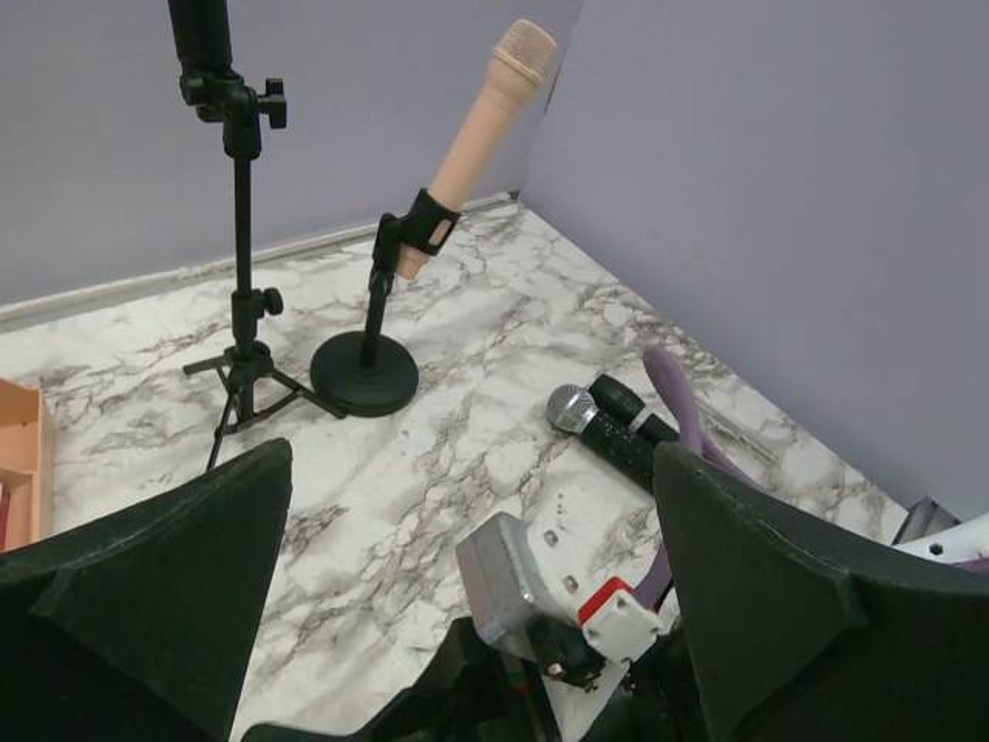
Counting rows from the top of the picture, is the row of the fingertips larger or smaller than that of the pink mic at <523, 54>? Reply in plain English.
The row number is larger for the fingertips.
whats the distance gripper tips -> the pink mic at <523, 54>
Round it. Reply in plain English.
The gap between the jaw tips and the pink mic at <523, 54> is about 42 cm.
